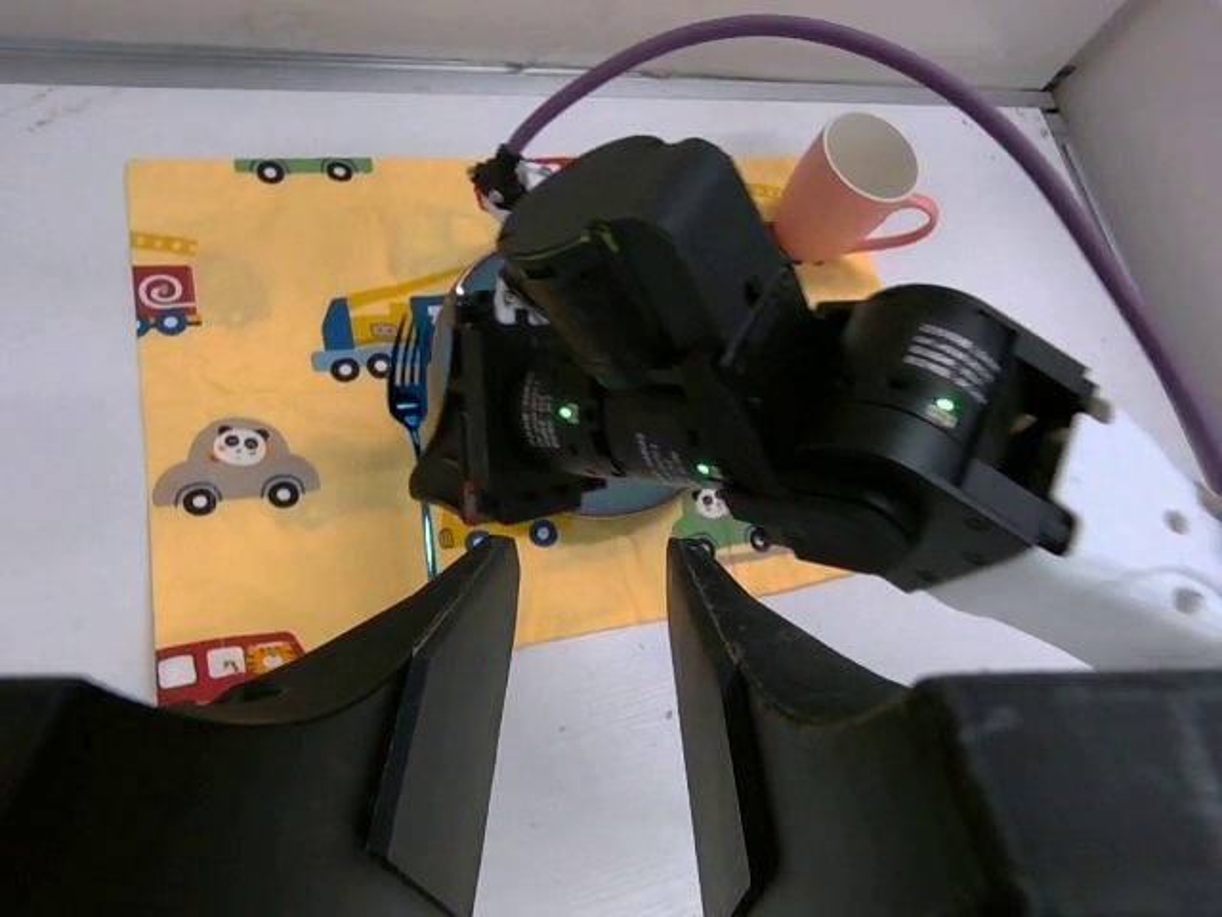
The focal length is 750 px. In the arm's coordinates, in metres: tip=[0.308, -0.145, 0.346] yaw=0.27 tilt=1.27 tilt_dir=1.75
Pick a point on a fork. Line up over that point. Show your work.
Fork: at (405, 381)
Where the gripper would land: (456, 687)
Offset right in the image ≈ -0.048 m
Offset up in the image ≈ 0.196 m
Image right, in the arm's axes = (cos(yaw), sin(yaw)) = (cos(0.27), sin(0.27)) = (0.964, 0.267)
Image up, in the arm's axes = (-sin(yaw), cos(yaw)) = (-0.267, 0.964)
Move = offset right × image right + offset up × image up = -0.048 × (0.964, 0.267) + 0.196 × (-0.267, 0.964) = (-0.099, 0.176) m
Goal = tip + move = (0.308, -0.145) + (-0.099, 0.176) = (0.209, 0.031) m
Distance to move = √((-0.099)² + 0.176²) = 0.202 m
Already lined up (within 0.02 m)? 0.202 ≥ 0.02, so no
